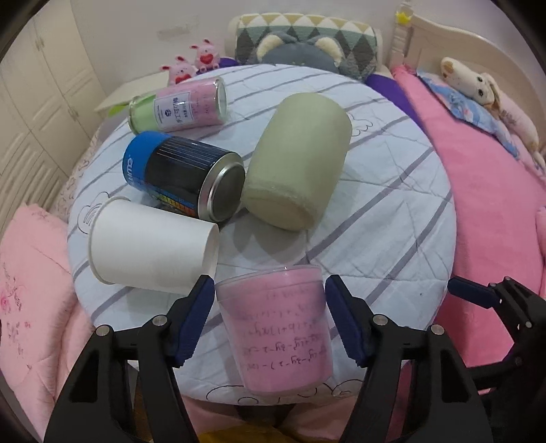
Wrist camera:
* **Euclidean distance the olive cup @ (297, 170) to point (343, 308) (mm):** 88
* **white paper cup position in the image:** (154, 249)
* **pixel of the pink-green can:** (177, 106)
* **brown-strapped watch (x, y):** can't see any brown-strapped watch
